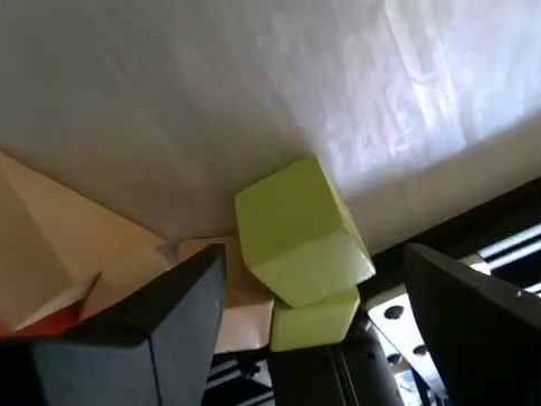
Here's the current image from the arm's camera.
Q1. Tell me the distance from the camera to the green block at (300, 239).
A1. 10.0 cm.

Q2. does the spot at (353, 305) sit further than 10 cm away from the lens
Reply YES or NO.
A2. YES

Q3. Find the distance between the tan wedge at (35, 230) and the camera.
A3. Maybe 10.0 cm.

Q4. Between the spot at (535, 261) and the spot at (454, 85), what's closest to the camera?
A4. It's the spot at (454, 85).

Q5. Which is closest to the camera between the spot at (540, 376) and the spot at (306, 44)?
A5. The spot at (540, 376), it seems.

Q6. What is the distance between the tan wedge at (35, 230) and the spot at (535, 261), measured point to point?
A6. About 19.9 cm, straight-line.

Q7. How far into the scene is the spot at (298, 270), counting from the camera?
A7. Around 10.6 cm.

